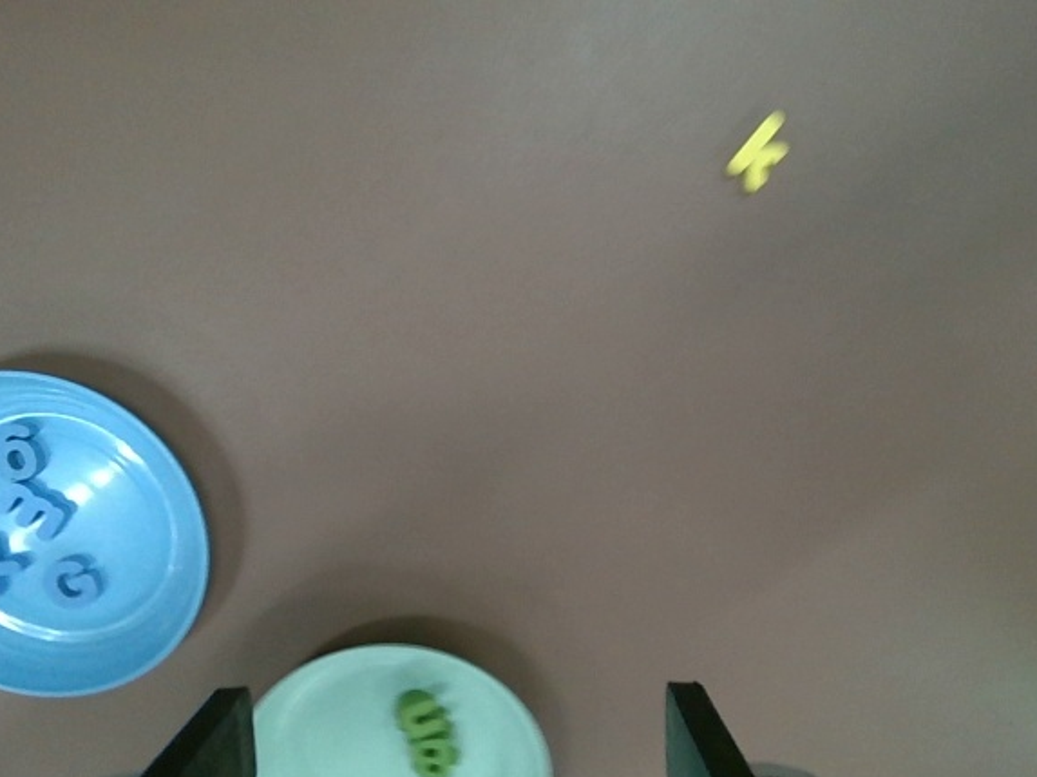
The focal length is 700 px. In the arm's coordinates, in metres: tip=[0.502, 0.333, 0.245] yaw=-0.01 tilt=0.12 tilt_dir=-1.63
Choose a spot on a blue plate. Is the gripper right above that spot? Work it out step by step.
Blue plate: pixel (66, 544)
Where the gripper would land: (486, 436)
Gap right in the picture ≈ -0.247 m
Gap up in the picture ≈ -0.057 m
Picture right, in the arm's axes = (cos(yaw), sin(yaw)) = (cos(-0.01), sin(-0.01)) = (1.000, -0.010)
Picture up, in the arm's axes = (-sin(yaw), cos(yaw)) = (0.010, 1.000)
Move = gap right · picture right + gap up · picture up = -0.247 · (1.000, -0.010) + (-0.057) · (0.010, 1.000) = (-0.248, -0.055) m
New position = tip + move = (0.502, 0.333) + (-0.248, -0.055) = (0.254, 0.278) m
Distance to move = √((-0.248)² + (-0.055)²) = 0.254 m
Lined up (within 0.02 m)? 0.254 ≥ 0.02, so no
